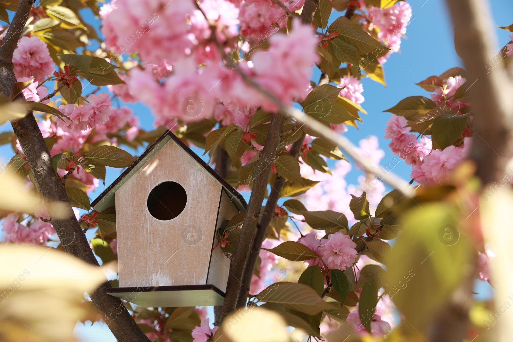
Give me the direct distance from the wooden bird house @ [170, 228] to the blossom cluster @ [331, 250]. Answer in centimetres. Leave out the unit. 20.2
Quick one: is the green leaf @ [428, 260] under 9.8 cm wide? yep
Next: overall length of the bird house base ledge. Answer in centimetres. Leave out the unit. 14.1
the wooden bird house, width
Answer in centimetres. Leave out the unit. 16.0
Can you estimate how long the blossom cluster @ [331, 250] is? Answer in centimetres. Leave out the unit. 7.5
